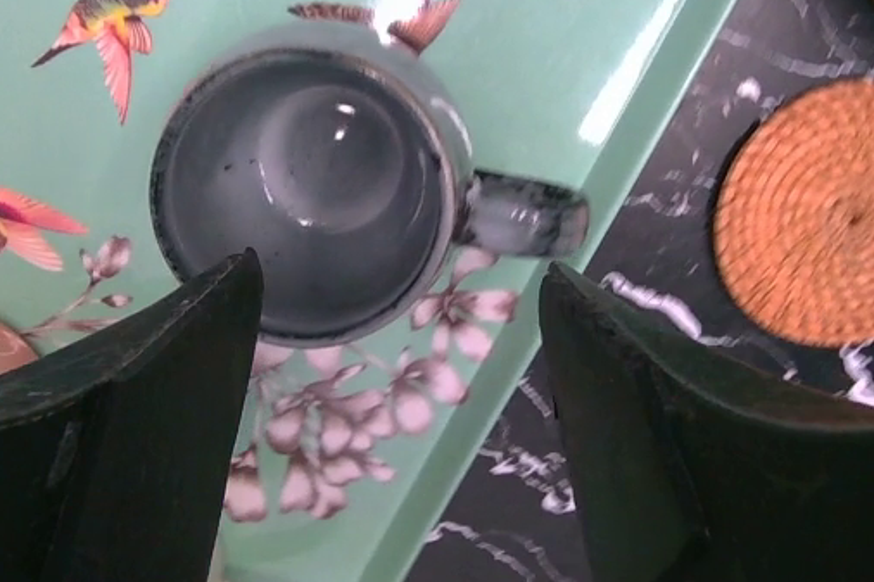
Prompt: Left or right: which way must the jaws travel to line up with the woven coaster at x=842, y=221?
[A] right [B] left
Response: A

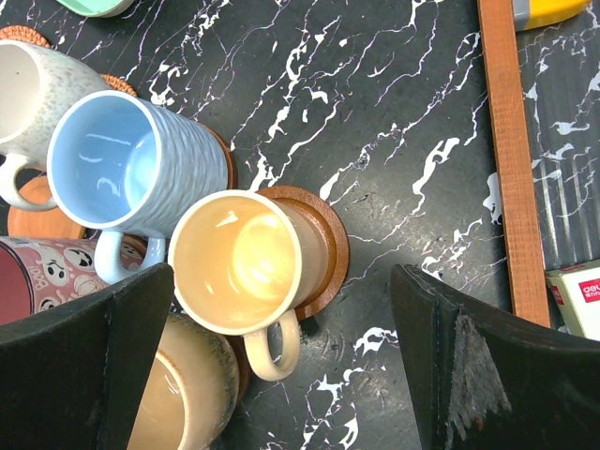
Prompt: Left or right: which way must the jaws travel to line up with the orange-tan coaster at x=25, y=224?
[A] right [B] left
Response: B

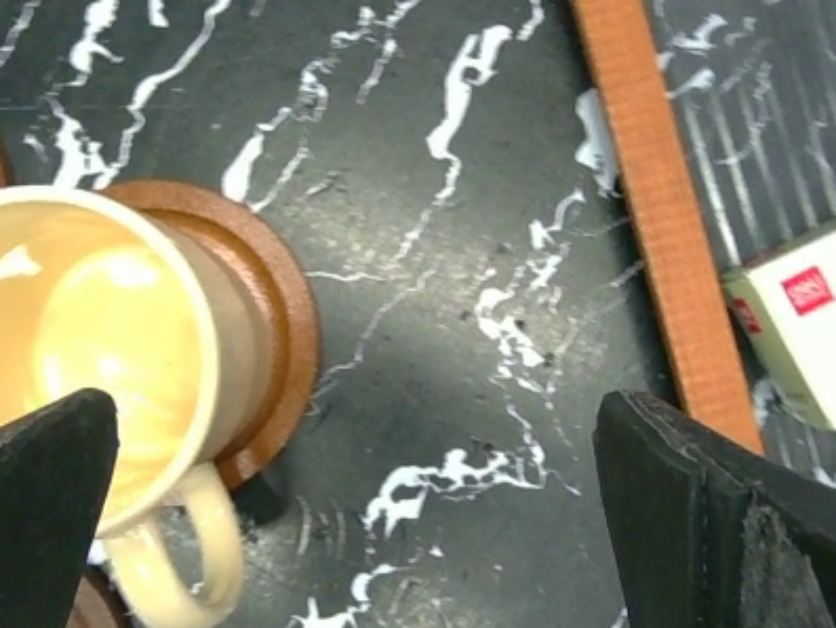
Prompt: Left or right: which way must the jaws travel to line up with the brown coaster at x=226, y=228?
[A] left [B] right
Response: A

